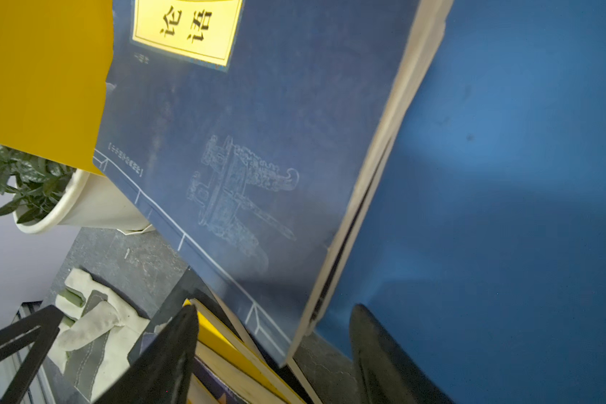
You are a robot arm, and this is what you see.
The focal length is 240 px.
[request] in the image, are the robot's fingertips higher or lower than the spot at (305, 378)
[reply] Higher.
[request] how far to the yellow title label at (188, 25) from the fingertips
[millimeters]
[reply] 139 mm.
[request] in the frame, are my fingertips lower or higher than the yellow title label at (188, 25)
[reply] Lower.
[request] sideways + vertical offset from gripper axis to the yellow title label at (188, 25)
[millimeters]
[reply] 42 mm left, 98 mm up.
